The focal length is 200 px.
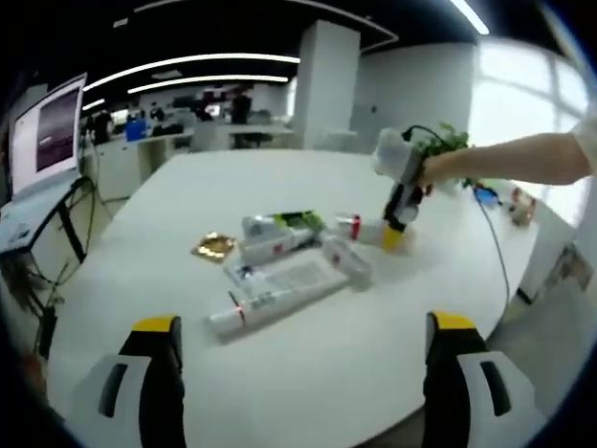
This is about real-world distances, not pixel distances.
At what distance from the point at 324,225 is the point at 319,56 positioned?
9.814ft

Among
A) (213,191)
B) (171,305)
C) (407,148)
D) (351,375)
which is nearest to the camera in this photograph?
(351,375)

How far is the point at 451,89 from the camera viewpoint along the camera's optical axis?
162.7cm

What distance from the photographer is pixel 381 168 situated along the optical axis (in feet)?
0.960

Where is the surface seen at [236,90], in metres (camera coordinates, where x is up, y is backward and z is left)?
(3.379, -4.226, 1.591)

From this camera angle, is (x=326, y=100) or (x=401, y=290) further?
(x=326, y=100)

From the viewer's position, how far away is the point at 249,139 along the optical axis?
3155mm

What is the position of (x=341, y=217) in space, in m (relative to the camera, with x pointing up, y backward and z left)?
(0.012, -0.378, -0.080)

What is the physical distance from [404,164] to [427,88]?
2.951 m

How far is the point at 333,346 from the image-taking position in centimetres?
19.4

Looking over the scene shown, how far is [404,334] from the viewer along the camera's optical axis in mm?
203

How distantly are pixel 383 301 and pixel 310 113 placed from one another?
9.573 ft

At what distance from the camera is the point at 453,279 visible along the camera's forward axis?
0.954 ft

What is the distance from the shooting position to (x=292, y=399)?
0.449 ft

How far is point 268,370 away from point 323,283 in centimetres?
13.1

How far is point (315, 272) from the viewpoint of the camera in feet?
0.887

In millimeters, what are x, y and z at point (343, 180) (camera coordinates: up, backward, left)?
(158, -717, -164)

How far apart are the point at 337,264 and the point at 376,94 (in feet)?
12.026

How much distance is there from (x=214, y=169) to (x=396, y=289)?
0.700m

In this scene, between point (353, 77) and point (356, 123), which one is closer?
point (353, 77)

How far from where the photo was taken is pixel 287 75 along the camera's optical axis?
4438 millimetres

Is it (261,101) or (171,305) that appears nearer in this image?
(171,305)

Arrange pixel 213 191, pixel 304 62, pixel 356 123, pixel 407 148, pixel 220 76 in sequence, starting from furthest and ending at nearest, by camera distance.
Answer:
pixel 220 76 > pixel 356 123 > pixel 304 62 > pixel 213 191 > pixel 407 148
